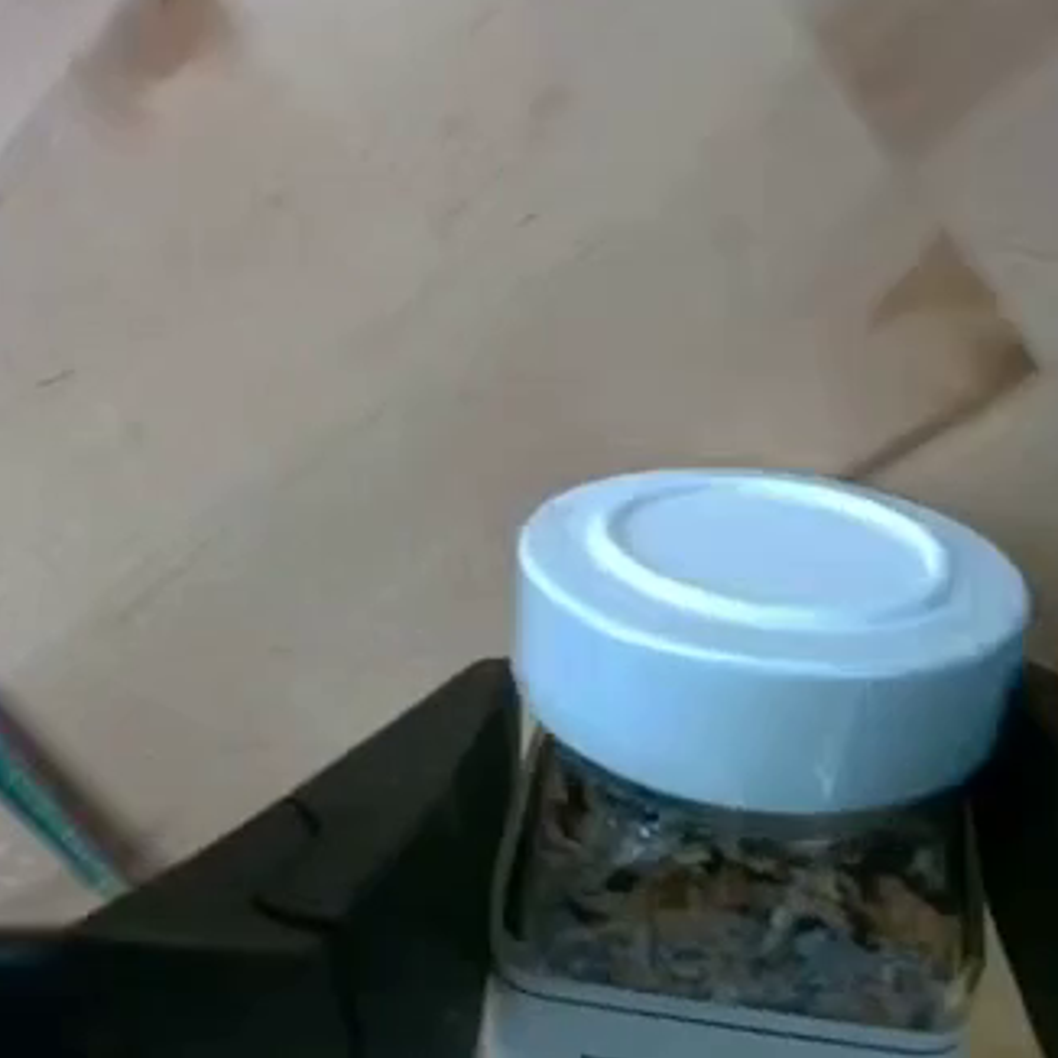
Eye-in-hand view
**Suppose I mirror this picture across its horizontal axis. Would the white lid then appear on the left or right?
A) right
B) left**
A

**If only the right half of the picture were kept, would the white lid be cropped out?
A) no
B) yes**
A

